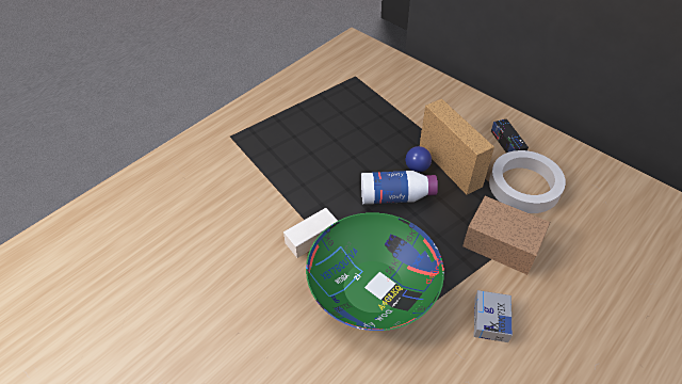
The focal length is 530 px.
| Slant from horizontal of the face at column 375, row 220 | 56 degrees |
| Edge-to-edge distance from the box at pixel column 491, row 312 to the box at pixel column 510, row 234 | 5cm |
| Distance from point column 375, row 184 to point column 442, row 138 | 13cm |
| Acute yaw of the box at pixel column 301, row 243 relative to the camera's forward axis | 54 degrees |
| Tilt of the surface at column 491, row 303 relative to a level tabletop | 0 degrees |
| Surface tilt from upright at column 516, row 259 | 0 degrees |
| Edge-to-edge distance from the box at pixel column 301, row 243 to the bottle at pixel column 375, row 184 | 5cm |
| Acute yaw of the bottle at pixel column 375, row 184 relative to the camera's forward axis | 87 degrees |
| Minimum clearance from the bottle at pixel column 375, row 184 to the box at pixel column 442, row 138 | 4cm |
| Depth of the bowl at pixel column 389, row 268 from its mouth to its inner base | 5cm |
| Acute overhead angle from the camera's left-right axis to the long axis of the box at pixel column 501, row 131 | 73 degrees |
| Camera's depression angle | 49 degrees |
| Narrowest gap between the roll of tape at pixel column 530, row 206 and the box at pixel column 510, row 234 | 4cm |
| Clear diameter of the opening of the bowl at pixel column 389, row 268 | 17cm |
